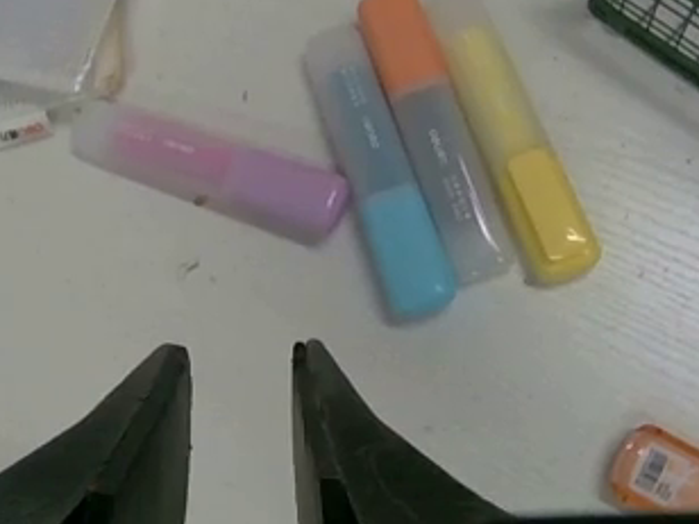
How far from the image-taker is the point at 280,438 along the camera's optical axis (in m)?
0.33

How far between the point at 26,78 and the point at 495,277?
0.21 meters

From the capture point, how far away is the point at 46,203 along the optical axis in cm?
36.1

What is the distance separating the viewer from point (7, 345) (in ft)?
1.14

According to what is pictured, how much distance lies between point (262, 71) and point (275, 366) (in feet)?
0.39

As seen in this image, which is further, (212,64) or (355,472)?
(212,64)

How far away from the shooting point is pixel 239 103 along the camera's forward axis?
0.36m

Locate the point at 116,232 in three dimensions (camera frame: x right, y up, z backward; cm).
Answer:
(-9.3, 1.2, -35.3)

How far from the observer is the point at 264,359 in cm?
33.4

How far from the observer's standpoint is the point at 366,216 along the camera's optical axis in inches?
12.83

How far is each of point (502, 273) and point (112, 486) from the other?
0.25 m

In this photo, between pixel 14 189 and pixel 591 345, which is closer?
pixel 591 345

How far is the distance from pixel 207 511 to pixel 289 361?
0.202ft

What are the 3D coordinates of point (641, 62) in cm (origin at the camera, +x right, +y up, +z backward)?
(10.8, 7.4, -34.1)

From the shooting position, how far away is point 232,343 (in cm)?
33.7

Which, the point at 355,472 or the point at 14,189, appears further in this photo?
the point at 14,189

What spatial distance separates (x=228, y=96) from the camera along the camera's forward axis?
0.36 m

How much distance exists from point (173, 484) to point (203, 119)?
0.24 m

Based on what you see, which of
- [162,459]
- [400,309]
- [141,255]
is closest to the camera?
[162,459]

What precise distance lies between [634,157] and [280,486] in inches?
6.87

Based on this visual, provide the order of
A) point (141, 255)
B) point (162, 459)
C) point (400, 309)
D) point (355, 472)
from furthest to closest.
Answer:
point (141, 255) → point (400, 309) → point (162, 459) → point (355, 472)

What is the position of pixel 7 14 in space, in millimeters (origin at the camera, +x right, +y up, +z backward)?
(-150, 109, -381)

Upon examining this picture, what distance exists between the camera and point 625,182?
13.05 inches
